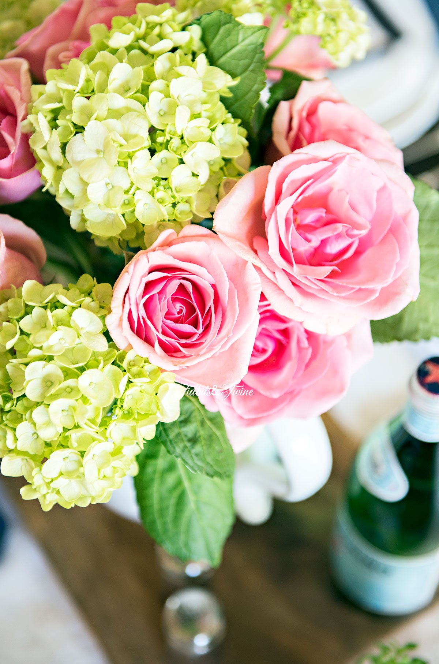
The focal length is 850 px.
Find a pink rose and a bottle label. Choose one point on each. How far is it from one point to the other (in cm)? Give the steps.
Pink rose: pixel (327, 234), depth ≈ 40.4 cm
Bottle label: pixel (382, 466), depth ≈ 59.0 cm
Difference in the image plane ≈ 15.3 cm
Depth difference = 59.0 - 40.4 = 18.6 cm
Total distance = √(difference in the image plane² + depth difference²) = √(15.3² + 18.6²) = 24.1 cm
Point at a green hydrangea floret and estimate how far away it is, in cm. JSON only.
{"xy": [137, 131], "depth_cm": 38.4}
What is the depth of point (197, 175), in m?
0.40
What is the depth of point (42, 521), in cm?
71.6
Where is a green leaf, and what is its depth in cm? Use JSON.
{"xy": [184, 506], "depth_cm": 49.7}
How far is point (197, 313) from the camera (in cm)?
40.2
